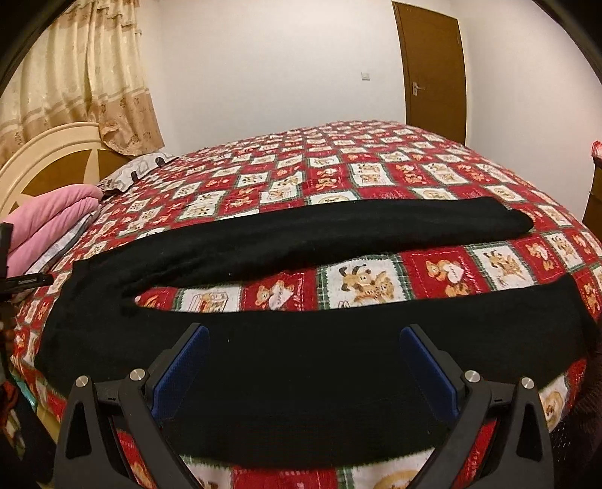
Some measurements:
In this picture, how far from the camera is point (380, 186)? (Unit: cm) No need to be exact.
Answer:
41
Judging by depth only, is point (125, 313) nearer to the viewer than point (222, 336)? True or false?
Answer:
False.
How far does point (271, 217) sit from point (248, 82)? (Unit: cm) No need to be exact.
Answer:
214
